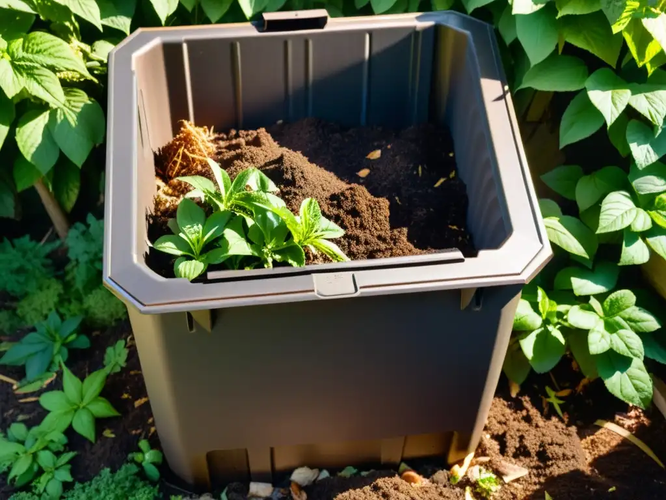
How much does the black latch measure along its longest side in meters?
0.10 m.
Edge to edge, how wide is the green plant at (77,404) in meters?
0.13 m.
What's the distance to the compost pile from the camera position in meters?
1.47 m.
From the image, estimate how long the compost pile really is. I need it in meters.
0.47 m.
